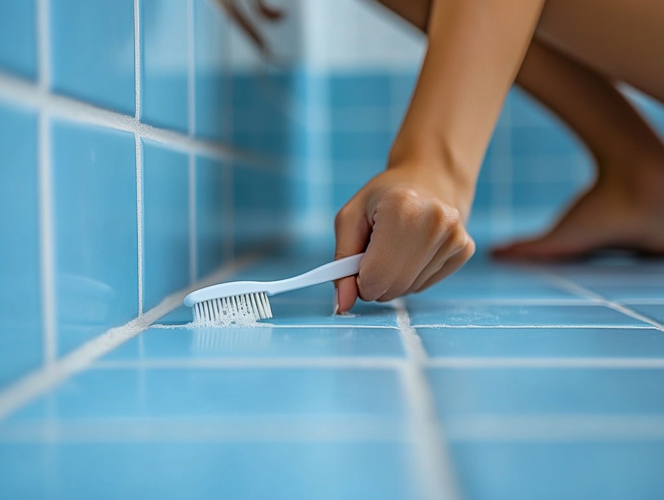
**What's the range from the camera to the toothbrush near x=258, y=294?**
~885 millimeters

